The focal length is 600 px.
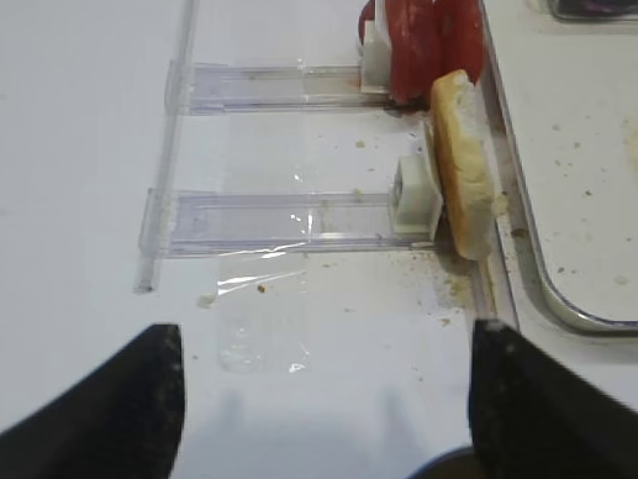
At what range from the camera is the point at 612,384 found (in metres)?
0.282

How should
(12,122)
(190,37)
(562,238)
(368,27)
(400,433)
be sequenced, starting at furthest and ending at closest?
(190,37) > (12,122) > (368,27) > (562,238) > (400,433)

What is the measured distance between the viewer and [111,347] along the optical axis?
0.956 feet

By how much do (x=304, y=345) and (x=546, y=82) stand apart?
0.230 meters

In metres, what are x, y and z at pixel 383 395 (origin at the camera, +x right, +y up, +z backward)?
(0.029, -0.072, -0.279)

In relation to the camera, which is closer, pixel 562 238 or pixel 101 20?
pixel 562 238

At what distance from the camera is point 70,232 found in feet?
1.069

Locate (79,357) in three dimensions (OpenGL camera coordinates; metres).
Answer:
(-0.113, -0.055, -0.289)

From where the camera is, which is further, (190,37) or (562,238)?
(190,37)

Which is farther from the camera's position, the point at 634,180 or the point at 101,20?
the point at 101,20

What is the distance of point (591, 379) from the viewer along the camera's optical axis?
0.930 feet

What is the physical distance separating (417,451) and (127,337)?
145 millimetres

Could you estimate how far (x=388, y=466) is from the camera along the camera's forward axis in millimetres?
263

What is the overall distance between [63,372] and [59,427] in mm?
225

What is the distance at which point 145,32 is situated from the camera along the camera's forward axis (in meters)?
0.411

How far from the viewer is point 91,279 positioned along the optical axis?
31.0cm

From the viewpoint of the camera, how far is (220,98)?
378 mm

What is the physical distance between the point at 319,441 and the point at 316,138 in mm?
175

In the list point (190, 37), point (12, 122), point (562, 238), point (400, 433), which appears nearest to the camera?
point (400, 433)

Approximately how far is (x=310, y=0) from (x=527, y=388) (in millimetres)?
391

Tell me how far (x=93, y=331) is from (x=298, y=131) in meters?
0.161

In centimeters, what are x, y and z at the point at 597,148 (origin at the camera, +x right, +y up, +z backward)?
(16.2, 5.3, -35.1)

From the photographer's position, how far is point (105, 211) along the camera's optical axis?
1.092 ft
